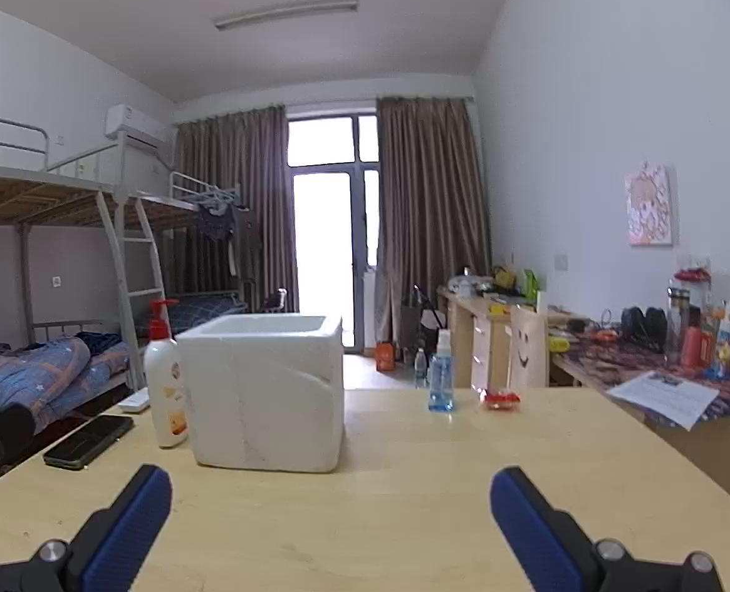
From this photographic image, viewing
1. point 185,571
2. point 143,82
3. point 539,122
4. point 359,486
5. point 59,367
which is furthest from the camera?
point 143,82

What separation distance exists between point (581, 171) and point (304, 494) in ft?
6.716

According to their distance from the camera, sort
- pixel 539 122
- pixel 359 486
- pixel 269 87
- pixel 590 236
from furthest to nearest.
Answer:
1. pixel 269 87
2. pixel 539 122
3. pixel 590 236
4. pixel 359 486

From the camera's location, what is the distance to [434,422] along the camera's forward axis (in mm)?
543

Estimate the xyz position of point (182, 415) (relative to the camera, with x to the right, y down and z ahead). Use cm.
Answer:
(-24.9, 15.8, 46.2)

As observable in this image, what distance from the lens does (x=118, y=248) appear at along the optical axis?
164.5cm

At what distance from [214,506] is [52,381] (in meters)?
1.342

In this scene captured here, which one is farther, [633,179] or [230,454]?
[633,179]

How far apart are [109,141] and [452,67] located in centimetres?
342.6

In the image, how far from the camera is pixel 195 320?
312.8 centimetres

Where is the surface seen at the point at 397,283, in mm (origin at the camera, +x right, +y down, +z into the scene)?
(319, -122, 3771)

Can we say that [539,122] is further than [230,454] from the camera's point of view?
Yes

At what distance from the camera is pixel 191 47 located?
9.019 feet

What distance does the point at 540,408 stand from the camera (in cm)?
58.4

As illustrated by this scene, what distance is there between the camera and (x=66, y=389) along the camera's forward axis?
1243 mm

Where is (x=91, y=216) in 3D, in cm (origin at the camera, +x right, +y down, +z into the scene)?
(-188.7, -65.2, 218.1)

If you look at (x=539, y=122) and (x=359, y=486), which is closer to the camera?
(x=359, y=486)

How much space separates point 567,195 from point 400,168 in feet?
6.808

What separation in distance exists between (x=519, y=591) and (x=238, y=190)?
4.003 metres

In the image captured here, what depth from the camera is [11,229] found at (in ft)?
5.717

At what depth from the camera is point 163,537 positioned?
0.848 ft

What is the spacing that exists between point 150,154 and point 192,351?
13.220 feet

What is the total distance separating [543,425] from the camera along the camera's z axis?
516 mm
